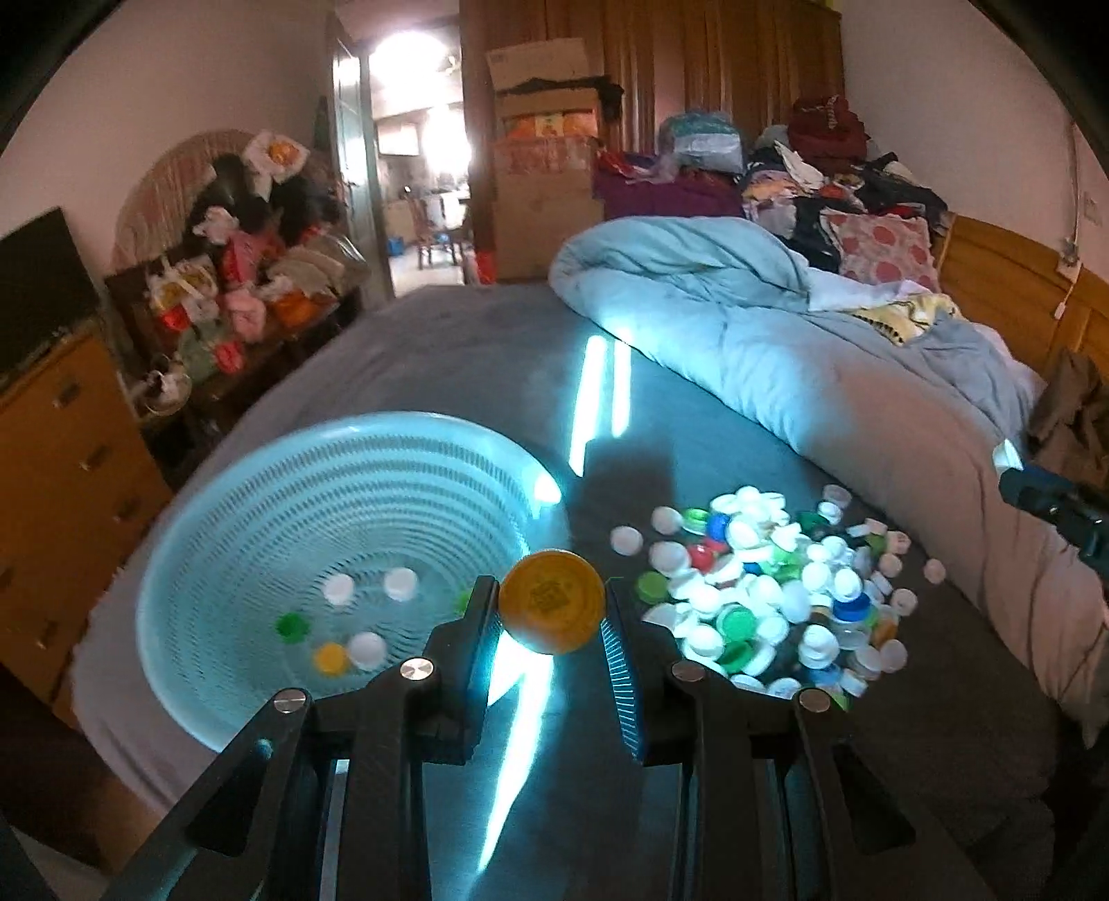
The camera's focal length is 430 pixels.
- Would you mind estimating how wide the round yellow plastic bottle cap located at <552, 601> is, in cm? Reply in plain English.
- Width-wise, the round yellow plastic bottle cap located at <552, 601> comes in at 2.9 centimeters.
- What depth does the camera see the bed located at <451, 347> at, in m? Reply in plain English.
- In camera coordinates, the bed located at <451, 347> has a depth of 0.817 meters.
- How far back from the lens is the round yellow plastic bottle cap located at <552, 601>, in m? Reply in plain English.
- The round yellow plastic bottle cap located at <552, 601> sits 0.110 meters from the camera.
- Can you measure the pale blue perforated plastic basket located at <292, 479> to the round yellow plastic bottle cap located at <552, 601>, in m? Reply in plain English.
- The pale blue perforated plastic basket located at <292, 479> and the round yellow plastic bottle cap located at <552, 601> are 0.372 meters apart.
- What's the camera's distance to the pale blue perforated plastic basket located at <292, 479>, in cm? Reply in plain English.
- Relative to the camera, the pale blue perforated plastic basket located at <292, 479> sits at a depth of 37.5 centimeters.
